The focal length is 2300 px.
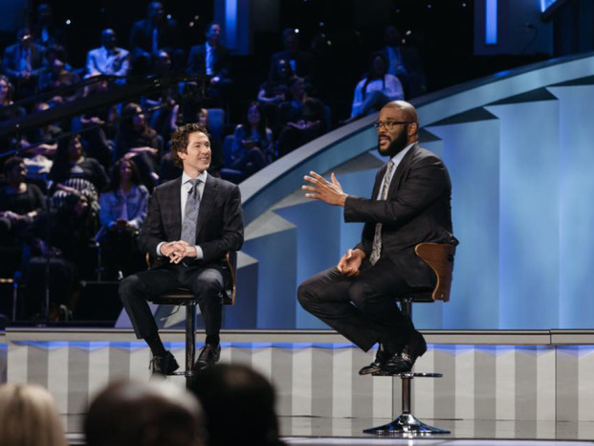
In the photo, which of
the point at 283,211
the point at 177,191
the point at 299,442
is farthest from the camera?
the point at 283,211

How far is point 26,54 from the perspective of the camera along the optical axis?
22781mm

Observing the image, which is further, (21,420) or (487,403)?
(487,403)

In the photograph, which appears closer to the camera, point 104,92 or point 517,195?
point 104,92

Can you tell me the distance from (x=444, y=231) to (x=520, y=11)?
15.0 metres

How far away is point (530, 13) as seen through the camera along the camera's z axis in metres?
23.9

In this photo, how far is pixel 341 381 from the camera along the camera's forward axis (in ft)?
36.7

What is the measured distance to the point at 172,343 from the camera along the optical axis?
36.9 ft

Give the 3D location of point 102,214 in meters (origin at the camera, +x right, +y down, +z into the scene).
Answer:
(-1.38, -0.06, 16.41)

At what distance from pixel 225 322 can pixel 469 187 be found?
1741 millimetres

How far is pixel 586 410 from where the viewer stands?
10.7 m

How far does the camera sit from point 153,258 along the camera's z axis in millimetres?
9930

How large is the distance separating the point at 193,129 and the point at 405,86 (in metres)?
10.6

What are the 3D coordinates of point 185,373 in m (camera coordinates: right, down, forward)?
(-0.45, 0.61, 9.34)

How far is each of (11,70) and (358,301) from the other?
47.3 ft

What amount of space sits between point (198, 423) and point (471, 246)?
34.3 feet

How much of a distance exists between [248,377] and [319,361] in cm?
791

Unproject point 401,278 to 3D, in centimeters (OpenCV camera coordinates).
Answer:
(40, 21, 890)

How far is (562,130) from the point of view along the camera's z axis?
13.3m

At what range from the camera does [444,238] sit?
30.0ft

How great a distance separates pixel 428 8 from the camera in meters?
25.3

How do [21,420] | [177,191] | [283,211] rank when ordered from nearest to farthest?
1. [21,420]
2. [177,191]
3. [283,211]
